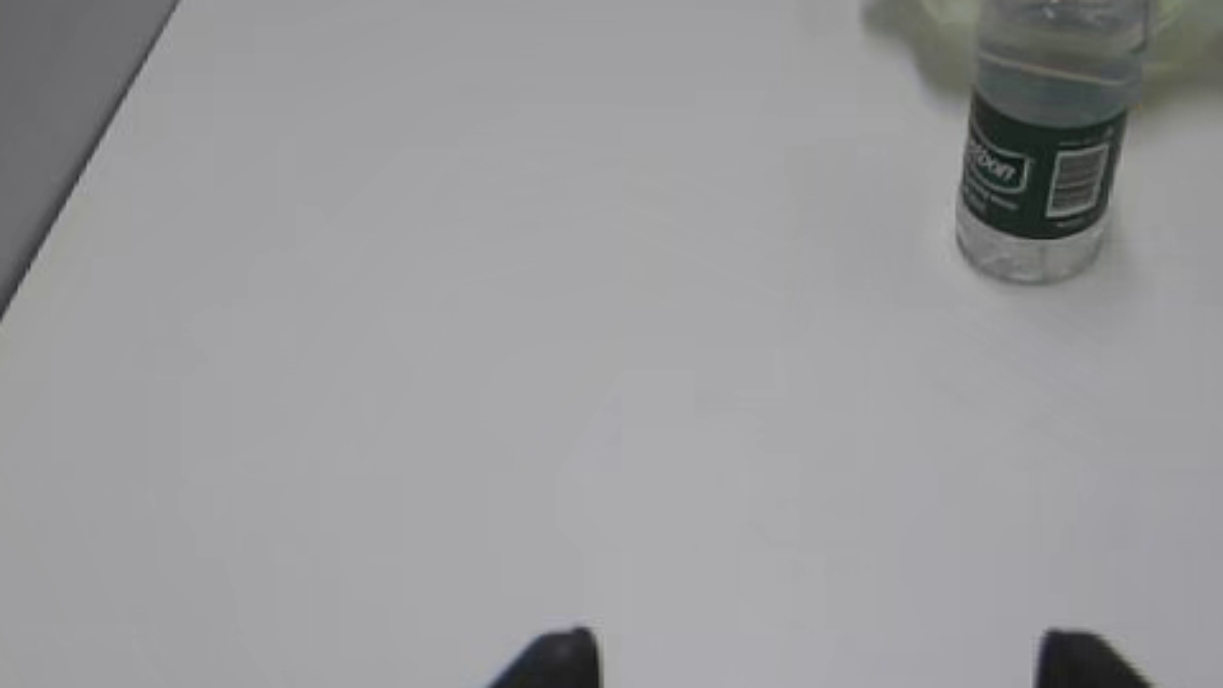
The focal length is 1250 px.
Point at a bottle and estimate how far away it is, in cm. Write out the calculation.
Position in the image: (1066, 24)
Opposite edges: (980, 34), (1141, 61)
Span in pixels = sqrt((1141 - 980)^2 + (61 - 34)^2) = 163 px
Actual span ≈ 5.5 cm
Depth = focal length * actual span / span in pixels = 1250 * 5.5 / 163 = 42.2 cm
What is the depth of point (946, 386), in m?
0.458
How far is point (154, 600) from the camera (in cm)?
39.9
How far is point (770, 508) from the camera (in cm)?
42.2
